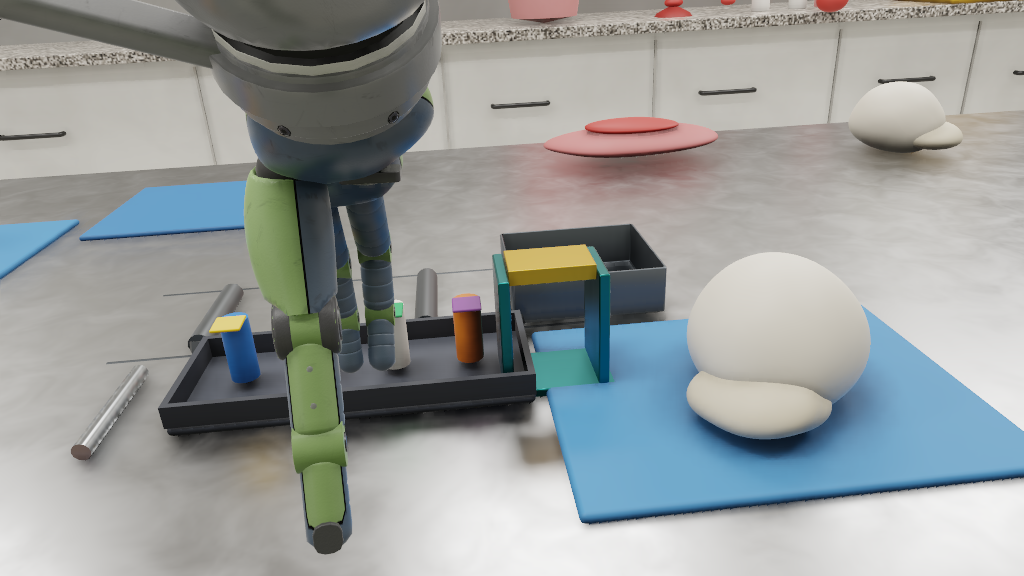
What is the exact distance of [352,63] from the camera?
180 mm

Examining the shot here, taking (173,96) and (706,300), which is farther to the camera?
(173,96)

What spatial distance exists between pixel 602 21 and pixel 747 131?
1.960 metres

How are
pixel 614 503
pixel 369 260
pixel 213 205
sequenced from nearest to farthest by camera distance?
pixel 369 260
pixel 614 503
pixel 213 205

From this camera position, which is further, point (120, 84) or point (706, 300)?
point (120, 84)

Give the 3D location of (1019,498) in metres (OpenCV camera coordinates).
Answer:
(0.355, 0.147, 0.499)

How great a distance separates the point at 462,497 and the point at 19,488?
1.152 feet

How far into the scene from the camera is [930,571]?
44.4 cm

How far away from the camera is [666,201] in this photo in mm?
1152

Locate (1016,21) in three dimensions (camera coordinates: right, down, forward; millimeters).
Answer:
(2451, -1295, 3471)

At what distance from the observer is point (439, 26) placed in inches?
7.85

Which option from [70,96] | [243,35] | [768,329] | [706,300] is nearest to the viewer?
[243,35]

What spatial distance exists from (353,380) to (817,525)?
16.00 inches

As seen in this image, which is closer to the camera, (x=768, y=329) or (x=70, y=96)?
(x=768, y=329)

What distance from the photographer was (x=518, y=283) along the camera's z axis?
60.8cm

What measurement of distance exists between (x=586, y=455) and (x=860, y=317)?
0.803 ft

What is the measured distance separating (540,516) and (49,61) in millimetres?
3381

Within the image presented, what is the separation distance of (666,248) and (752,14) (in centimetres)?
277.7

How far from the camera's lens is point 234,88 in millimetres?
187

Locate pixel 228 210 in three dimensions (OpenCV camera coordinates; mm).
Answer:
(-473, -129, 1191)

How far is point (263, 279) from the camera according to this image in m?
0.242

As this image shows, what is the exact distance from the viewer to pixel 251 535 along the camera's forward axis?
1.643 ft

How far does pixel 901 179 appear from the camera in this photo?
1203 mm
